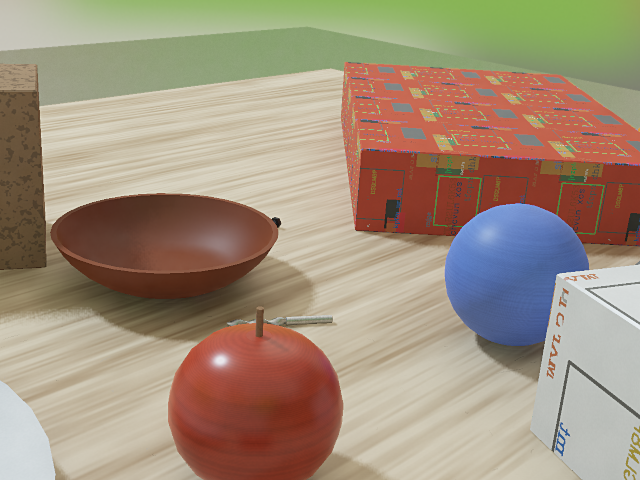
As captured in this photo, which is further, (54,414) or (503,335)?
(503,335)

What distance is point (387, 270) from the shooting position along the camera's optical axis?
19.54 inches

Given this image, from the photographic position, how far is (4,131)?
0.439 metres

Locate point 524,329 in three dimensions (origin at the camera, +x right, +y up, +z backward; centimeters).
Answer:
(9.1, -4.0, -39.2)

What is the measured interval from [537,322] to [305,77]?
2.210 ft

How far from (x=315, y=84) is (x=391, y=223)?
462 millimetres

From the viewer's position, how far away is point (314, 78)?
1.012 meters

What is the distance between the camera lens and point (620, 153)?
1.841 feet

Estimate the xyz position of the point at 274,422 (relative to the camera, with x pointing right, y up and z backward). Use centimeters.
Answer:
(-1.4, -5.7, -27.6)

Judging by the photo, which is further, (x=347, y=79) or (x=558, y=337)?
(x=347, y=79)

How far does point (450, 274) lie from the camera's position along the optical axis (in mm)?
406

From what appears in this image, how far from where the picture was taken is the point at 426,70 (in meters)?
0.800

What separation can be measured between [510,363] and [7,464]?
223 mm

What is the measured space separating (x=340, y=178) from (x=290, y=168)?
4.2cm

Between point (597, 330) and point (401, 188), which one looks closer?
point (597, 330)

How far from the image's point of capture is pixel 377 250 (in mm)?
524

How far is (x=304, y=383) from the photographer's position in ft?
0.929
